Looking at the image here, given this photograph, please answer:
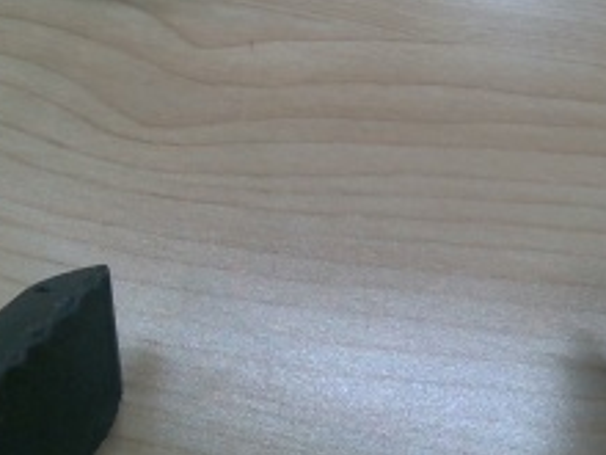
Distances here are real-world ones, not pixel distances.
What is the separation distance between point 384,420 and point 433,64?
8.2 centimetres

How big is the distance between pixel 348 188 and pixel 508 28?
0.06 metres

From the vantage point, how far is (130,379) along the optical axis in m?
0.10

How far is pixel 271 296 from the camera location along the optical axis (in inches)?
4.30

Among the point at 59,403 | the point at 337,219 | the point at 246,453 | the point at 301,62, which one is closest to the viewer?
the point at 59,403

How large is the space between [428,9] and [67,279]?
108 millimetres

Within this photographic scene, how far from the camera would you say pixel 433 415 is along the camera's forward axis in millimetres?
97

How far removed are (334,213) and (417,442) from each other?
46 mm

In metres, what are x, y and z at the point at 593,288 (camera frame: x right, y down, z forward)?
(0.054, 0.011, 0.109)

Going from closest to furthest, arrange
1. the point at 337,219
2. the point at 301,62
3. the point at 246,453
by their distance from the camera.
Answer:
the point at 246,453, the point at 337,219, the point at 301,62

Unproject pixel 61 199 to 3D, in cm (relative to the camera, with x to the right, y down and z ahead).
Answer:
(-4.8, -0.5, 12.1)

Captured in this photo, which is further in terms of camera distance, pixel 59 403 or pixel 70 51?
pixel 70 51

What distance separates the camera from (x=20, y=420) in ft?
0.21

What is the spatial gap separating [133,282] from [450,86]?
0.08 metres

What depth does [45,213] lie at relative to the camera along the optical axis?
0.12 meters

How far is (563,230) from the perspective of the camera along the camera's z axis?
0.12m

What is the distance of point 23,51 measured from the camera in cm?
14.3

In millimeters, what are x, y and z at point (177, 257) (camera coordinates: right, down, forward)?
(-24, 6, 114)

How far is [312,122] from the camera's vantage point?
0.13 m

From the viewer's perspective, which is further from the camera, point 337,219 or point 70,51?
point 70,51

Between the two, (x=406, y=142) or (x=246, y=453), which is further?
(x=406, y=142)

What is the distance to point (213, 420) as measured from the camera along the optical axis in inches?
3.85

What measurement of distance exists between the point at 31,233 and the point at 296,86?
6.3cm
